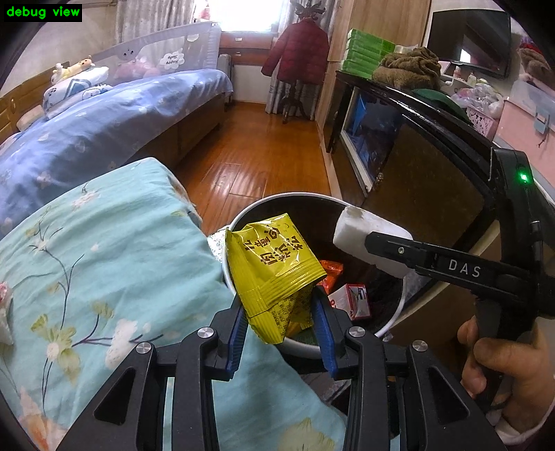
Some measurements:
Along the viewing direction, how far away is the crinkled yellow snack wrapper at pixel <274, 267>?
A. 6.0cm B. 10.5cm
B. 10.5cm
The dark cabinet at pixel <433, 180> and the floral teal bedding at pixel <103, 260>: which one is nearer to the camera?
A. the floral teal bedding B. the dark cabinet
A. the floral teal bedding
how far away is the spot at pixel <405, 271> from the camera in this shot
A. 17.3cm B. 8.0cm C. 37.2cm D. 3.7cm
A. 17.3cm
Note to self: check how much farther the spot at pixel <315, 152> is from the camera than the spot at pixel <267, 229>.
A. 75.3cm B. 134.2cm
B. 134.2cm
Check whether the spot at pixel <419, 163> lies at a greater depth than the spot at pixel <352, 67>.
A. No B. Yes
A. No
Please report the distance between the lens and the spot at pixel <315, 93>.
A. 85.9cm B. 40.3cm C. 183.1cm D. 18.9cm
C. 183.1cm
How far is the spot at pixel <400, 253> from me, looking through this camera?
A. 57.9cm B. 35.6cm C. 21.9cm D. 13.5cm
D. 13.5cm
